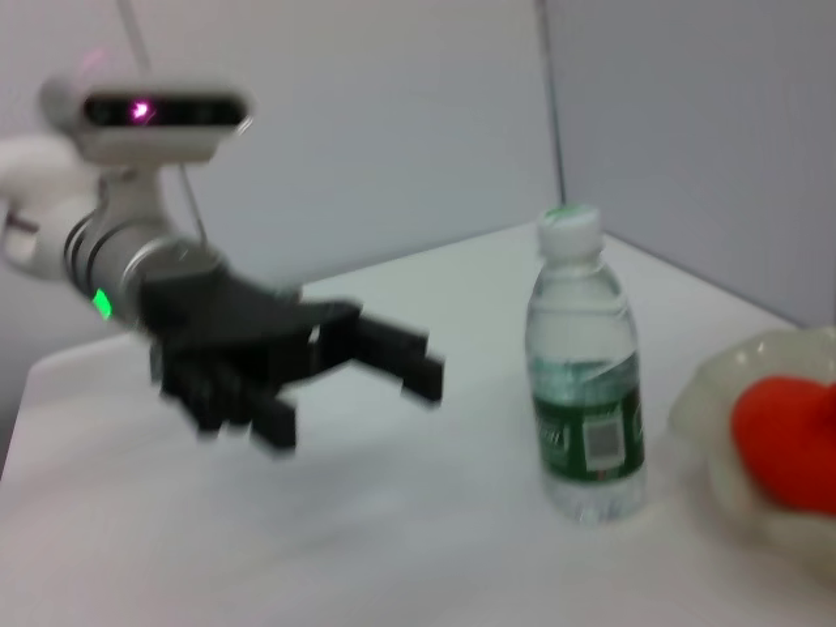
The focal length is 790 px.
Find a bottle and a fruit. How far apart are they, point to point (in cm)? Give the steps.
Bottle: pixel (585, 379), depth ≈ 40.8 cm
Fruit: pixel (790, 439), depth ≈ 41.2 cm
Gap across the image ≈ 11.0 cm
Depth gap = 41.2 - 40.8 = 0.4 cm
Straight-line distance = √(gap across the image² + depth gap²) = √(11.0² + 0.4²) = 11.0 cm
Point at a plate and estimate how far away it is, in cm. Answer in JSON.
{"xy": [709, 408], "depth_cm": 45.6}
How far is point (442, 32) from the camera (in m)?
0.81
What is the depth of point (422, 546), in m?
0.46
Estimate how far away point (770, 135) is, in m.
0.58
